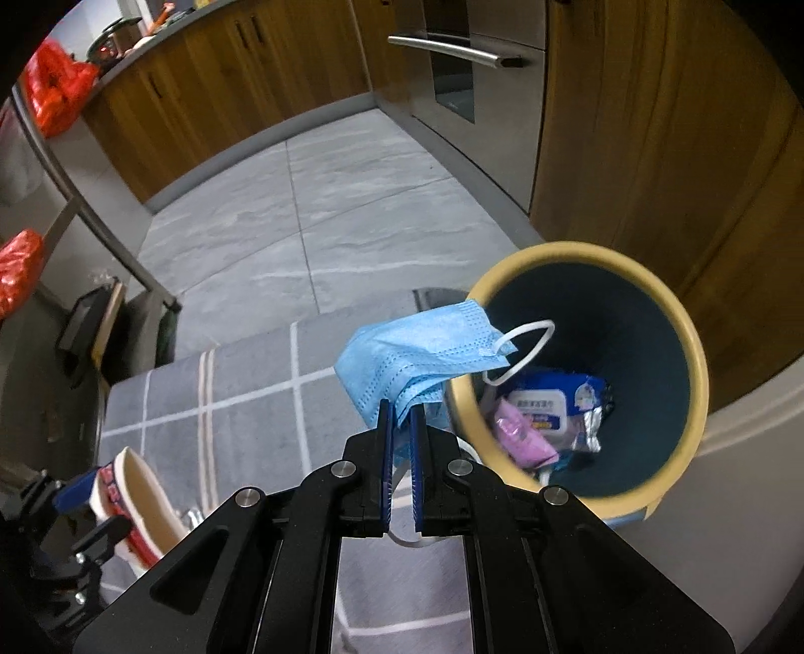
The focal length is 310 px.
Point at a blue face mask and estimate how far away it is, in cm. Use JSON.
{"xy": [403, 359], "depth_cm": 12.3}
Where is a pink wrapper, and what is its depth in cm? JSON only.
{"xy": [515, 432], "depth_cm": 35.2}
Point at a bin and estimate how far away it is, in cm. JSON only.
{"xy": [623, 328], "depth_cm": 29.3}
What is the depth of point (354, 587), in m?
0.184
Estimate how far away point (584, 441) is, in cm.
30.9
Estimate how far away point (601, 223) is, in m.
0.333
